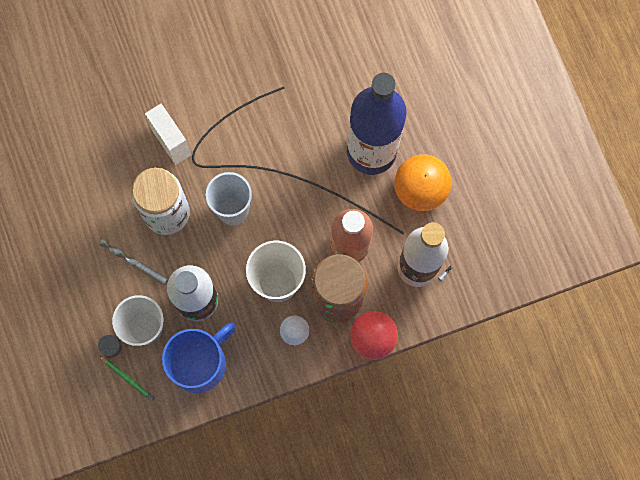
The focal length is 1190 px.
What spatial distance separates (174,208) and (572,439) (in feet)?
3.691

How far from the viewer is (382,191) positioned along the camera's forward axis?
179.2 cm

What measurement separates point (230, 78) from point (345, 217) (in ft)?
1.130

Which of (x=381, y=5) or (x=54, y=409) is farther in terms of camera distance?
(x=381, y=5)

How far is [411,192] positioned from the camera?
1723 mm

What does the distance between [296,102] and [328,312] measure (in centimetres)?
35.2

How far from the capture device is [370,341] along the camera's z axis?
1679 mm

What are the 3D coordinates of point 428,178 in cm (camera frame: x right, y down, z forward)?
(15.6, -8.9, 171.7)

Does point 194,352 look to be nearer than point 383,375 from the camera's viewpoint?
Yes

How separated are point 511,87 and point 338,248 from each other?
389mm

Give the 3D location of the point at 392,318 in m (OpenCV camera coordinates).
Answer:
(0.107, 0.115, 1.752)

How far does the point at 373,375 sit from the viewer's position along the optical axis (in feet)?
7.976

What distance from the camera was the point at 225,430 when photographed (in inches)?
94.71

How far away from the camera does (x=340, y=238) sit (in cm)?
165.4

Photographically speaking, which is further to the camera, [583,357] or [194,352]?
[583,357]

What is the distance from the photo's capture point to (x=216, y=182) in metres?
1.705

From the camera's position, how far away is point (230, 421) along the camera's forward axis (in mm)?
2410
